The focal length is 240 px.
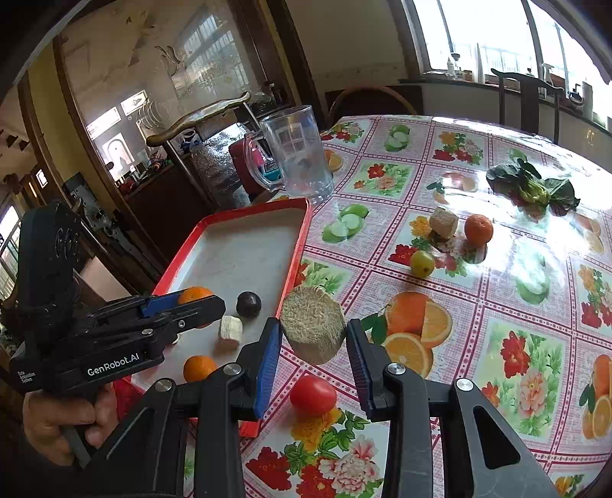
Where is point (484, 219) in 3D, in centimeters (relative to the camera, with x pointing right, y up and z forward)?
(18.9, 4.8, 20.5)

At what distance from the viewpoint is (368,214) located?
0.313 meters

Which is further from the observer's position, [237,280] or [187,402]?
[237,280]

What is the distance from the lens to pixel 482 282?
0.628 feet

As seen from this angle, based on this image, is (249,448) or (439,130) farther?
(439,130)

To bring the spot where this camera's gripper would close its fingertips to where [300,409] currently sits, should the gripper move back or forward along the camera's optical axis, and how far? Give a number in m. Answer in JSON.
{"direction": "forward", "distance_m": 0.021}

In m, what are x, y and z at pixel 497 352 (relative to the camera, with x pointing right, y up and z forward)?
(0.157, -0.075, 0.142)

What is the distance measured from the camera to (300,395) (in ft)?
0.496

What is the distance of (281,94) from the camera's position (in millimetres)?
1316

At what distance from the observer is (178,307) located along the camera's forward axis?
13.9 centimetres

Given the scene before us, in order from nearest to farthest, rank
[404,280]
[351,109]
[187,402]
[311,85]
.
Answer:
[187,402]
[404,280]
[311,85]
[351,109]

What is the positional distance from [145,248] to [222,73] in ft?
3.783

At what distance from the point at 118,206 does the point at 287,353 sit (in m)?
1.166

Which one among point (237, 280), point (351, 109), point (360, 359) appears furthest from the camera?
point (351, 109)

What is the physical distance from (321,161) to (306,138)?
1.79 inches

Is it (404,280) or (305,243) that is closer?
(404,280)

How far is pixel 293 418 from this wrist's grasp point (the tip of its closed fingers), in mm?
94

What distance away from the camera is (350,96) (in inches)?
57.35

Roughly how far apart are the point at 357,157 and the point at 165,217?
3.365 feet

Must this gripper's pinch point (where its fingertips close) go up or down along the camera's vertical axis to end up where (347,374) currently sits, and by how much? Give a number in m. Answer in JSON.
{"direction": "down", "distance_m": 0.054}

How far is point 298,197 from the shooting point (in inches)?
14.43

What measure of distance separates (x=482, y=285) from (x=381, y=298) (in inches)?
4.22

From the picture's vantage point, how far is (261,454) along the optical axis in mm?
141

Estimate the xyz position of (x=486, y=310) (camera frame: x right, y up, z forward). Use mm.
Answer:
(162, -43, 171)

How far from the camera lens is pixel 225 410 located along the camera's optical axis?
59mm

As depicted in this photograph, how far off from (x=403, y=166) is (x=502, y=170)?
0.182 metres

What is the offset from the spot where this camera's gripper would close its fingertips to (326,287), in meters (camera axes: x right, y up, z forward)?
(0.015, 0.011, 0.117)
